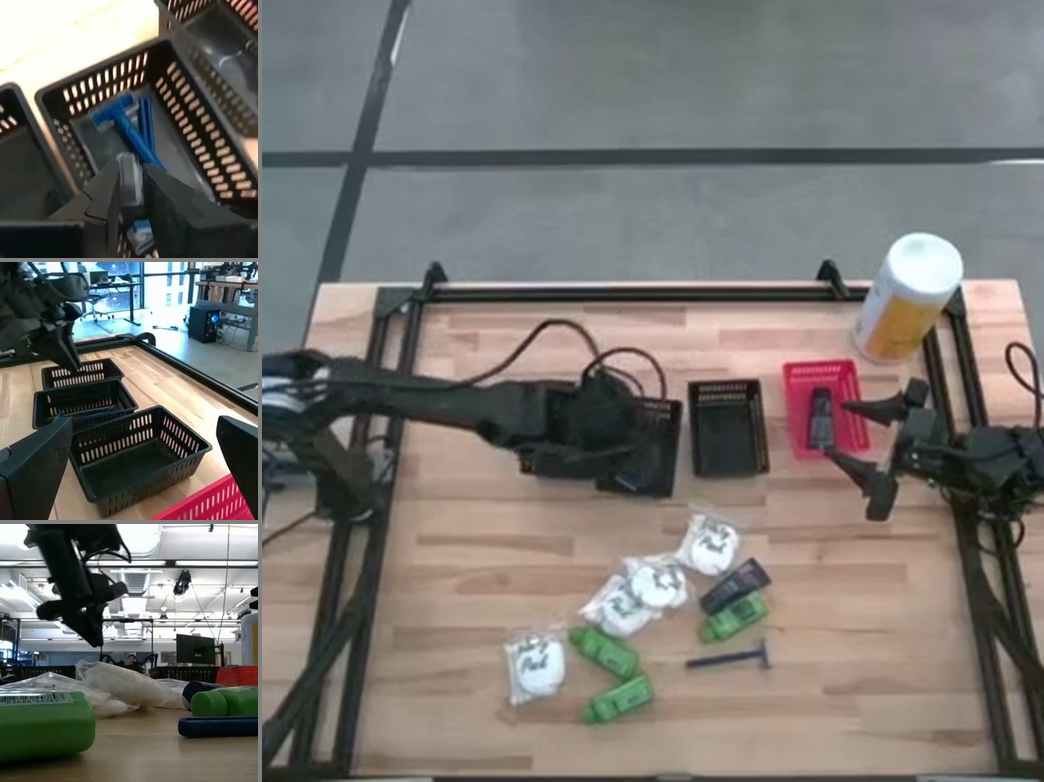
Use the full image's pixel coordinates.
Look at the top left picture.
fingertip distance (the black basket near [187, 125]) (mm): 106
